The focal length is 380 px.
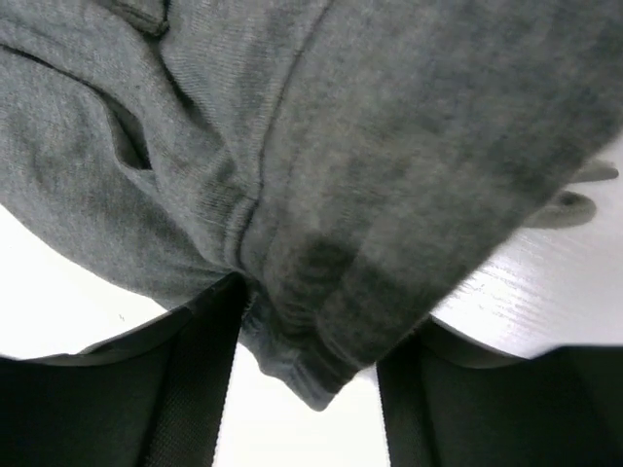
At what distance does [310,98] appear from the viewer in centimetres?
8.6

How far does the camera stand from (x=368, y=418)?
183mm

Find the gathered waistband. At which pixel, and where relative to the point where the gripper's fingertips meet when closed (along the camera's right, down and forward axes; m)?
(321, 293), offset (0.006, -0.002, -0.048)

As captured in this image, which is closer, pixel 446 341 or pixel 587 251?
pixel 446 341

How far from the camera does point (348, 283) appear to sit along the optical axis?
96mm

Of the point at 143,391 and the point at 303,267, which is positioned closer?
the point at 143,391

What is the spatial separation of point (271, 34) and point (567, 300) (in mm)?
129

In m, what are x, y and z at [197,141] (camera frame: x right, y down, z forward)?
(-0.036, -0.026, 0.112)

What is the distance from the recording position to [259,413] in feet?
0.660

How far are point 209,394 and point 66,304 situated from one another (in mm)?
141

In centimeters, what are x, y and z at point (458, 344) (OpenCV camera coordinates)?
(2.8, 2.4, 7.9)

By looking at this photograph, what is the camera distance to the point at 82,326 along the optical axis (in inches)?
8.11

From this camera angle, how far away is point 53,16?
0.384 ft

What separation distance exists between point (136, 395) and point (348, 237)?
53 millimetres

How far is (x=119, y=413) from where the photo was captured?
0.060 meters

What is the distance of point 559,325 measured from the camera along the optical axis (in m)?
0.138

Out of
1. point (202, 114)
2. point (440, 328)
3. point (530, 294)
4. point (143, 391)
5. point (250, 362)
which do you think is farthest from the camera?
point (250, 362)

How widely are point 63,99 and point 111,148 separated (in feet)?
0.077
